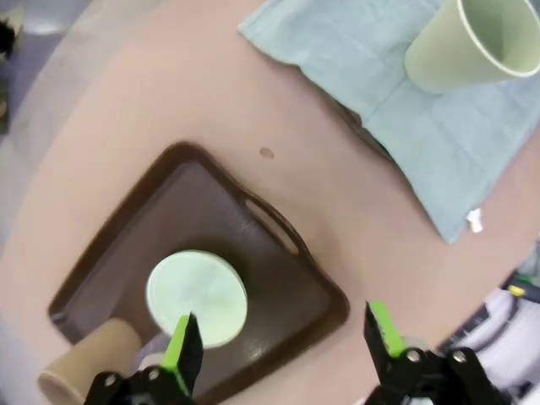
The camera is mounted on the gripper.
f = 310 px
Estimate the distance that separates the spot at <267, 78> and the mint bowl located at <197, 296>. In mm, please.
about 256 millimetres
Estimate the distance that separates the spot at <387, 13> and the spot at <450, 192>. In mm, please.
about 219 millimetres
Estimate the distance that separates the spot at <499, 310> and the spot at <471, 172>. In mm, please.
about 409 millimetres
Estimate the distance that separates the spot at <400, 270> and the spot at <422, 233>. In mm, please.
about 53 millimetres
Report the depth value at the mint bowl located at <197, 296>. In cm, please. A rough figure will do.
about 33 centimetres
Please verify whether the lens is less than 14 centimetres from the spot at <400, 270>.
no
